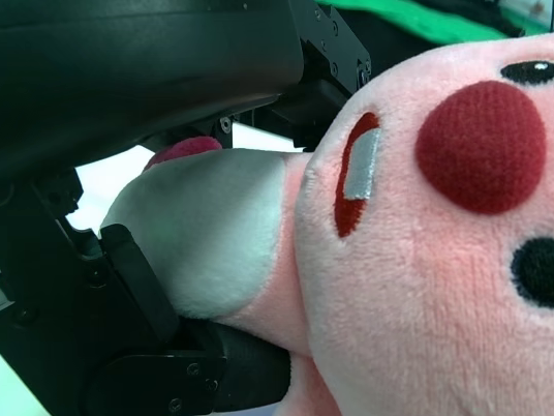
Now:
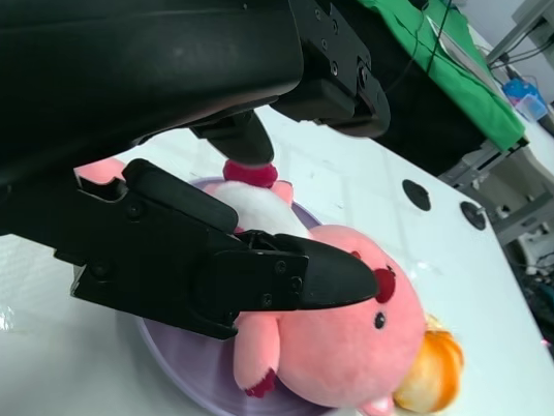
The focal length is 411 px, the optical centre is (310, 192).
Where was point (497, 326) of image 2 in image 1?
out of view
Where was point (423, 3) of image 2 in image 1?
[518, 32]
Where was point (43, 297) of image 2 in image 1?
out of view
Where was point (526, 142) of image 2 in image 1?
out of view
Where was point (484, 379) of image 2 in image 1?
out of view
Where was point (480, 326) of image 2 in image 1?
out of view
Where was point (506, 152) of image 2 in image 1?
out of view
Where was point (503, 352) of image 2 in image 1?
out of view
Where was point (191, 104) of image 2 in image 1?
on the gripper
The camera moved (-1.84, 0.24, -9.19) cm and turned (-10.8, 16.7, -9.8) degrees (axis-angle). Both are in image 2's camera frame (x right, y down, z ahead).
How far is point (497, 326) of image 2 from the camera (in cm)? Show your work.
Match in image 1: out of view, so can't triangulate
Estimated depth ≈ 53.0 cm
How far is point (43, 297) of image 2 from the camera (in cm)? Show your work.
Match in image 1: out of view, so can't triangulate
Estimated depth ≈ 23.4 cm
